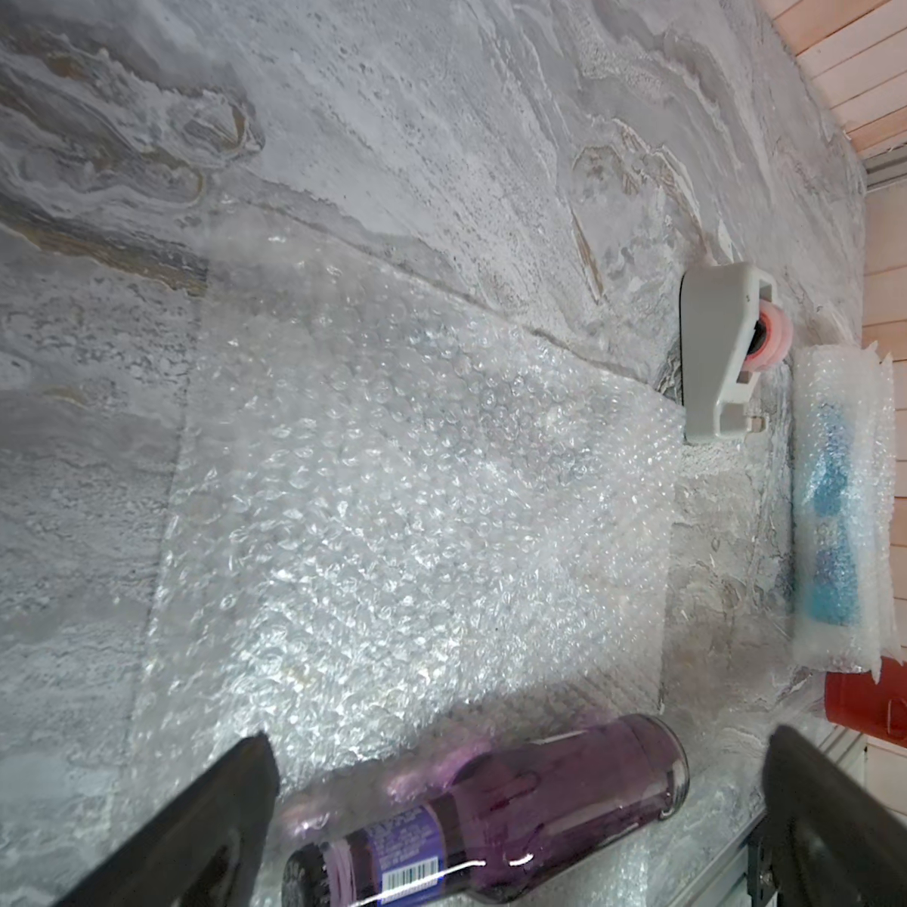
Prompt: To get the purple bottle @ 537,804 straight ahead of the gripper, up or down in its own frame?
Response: down

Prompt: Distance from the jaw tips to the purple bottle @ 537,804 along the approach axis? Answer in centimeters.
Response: 8.0 cm

